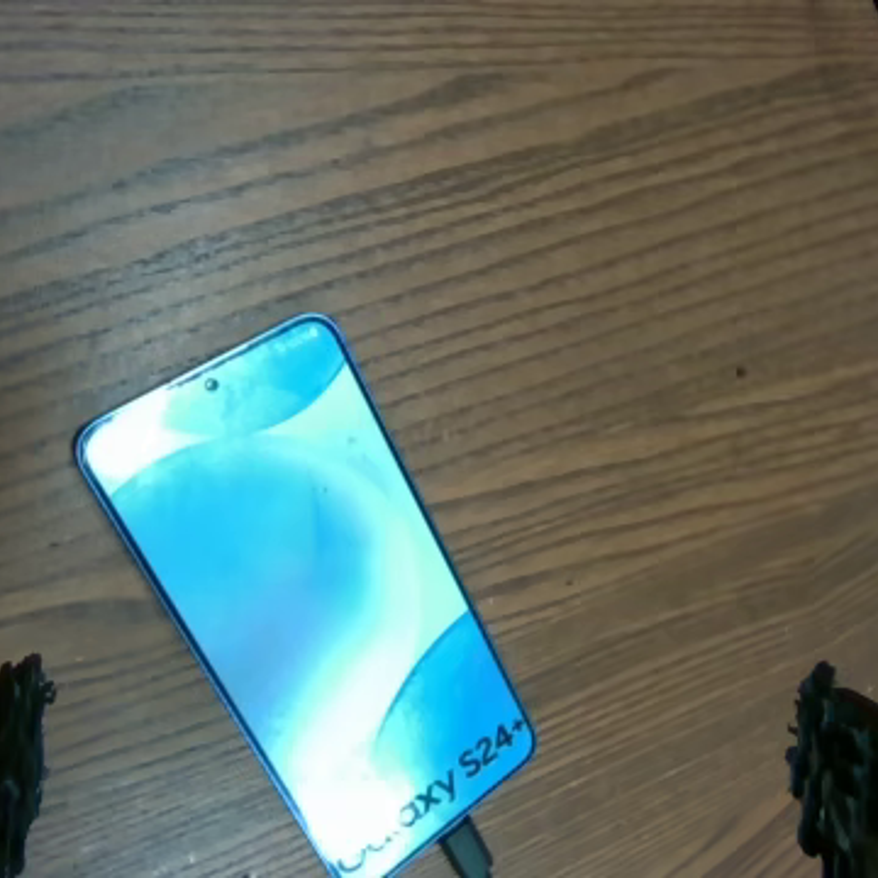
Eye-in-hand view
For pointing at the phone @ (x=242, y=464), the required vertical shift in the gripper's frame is down.
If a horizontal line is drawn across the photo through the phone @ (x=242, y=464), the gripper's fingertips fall below it.
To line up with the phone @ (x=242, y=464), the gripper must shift left.
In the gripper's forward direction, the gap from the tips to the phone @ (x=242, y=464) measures 0.114m.
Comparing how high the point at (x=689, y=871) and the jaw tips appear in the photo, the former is lower.
